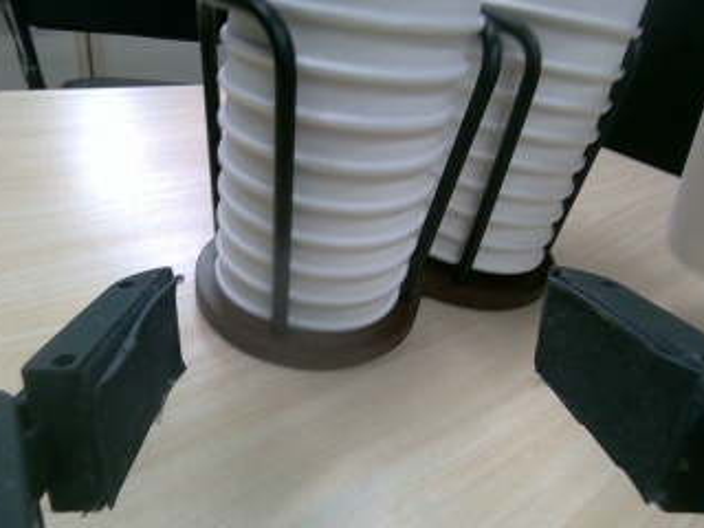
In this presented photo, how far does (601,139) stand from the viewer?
0.792 ft

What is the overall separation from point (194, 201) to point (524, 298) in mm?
196

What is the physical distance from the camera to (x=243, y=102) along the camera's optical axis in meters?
0.149

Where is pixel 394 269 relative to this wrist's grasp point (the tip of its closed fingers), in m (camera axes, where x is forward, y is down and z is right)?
(0.081, -0.004, 0.017)

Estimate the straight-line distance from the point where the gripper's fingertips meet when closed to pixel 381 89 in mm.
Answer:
65

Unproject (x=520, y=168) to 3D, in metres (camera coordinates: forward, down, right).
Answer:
(0.216, -0.042, 0.073)

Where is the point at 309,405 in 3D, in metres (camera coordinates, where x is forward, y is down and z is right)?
(0.176, 0.053, -0.016)

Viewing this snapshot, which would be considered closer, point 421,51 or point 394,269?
point 421,51

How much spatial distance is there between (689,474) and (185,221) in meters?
0.247

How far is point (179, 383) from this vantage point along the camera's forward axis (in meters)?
0.172

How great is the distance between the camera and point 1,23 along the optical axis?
3.903ft

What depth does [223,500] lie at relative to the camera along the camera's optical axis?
0.140 m

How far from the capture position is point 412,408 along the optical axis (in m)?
0.186

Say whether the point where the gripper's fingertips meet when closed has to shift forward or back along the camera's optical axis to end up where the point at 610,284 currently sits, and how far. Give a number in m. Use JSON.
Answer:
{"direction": "back", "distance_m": 0.019}

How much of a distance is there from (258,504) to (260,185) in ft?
0.334

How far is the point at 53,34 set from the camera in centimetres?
119.0

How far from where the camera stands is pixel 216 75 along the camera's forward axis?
17.9 centimetres

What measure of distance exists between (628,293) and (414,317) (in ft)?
0.442

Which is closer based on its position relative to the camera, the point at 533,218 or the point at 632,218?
the point at 533,218

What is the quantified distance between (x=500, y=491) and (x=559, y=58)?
0.163 metres

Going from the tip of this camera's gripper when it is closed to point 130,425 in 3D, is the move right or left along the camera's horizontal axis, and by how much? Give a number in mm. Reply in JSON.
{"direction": "left", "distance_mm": 36}

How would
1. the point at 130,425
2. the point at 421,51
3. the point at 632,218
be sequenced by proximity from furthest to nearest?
the point at 632,218
the point at 421,51
the point at 130,425

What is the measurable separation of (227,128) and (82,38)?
4.578ft

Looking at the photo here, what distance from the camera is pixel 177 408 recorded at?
0.164 m

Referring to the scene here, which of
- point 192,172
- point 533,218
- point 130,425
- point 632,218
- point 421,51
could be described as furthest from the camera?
point 632,218

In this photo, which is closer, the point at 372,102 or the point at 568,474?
the point at 372,102

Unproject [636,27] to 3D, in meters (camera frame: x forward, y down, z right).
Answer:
(0.210, -0.099, 0.119)
